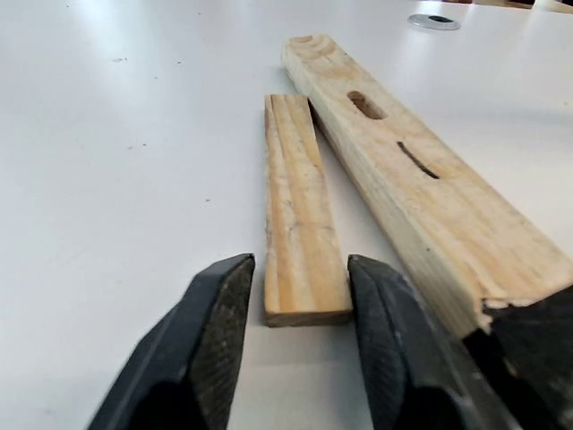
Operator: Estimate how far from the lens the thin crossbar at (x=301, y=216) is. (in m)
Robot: 0.107 m.
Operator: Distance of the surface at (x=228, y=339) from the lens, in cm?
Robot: 7.2 cm.
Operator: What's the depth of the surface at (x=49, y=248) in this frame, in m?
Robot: 0.115 m.
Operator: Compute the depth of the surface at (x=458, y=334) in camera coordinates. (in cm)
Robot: 8.0 cm.
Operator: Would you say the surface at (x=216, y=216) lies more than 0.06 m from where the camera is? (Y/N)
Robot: Y.
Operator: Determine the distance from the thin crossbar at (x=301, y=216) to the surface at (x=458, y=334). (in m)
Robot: 0.065 m.
